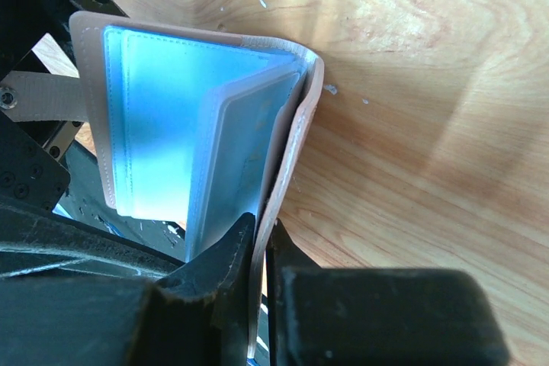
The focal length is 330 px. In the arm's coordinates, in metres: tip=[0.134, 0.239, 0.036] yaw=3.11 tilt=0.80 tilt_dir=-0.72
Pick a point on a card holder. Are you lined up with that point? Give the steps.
Card holder: at (205, 130)
Going straight down, the gripper lands at: (289, 202)
Gap right in the picture ≈ 0.005 m, ignoring height (the point only appears left of the landing spot because of the viewpoint)
Gap up in the picture ≈ 0.049 m
Picture right, in the arm's axes = (cos(yaw), sin(yaw)) = (cos(3.11), sin(3.11)) = (-1.000, 0.032)
Picture up, in the arm's axes = (-sin(yaw), cos(yaw)) = (-0.032, -1.000)
Move = gap right × picture right + gap up × picture up = 0.005 × (-1.000, 0.032) + 0.049 × (-0.032, -1.000) = (-0.007, -0.049) m
Goal = tip + move = (0.134, 0.239) + (-0.007, -0.049) = (0.127, 0.190) m
Distance to move = √((-0.007)² + (-0.049)²) = 0.049 m
Lined up (within 0.02 m)? 0.049 ≥ 0.02, so no
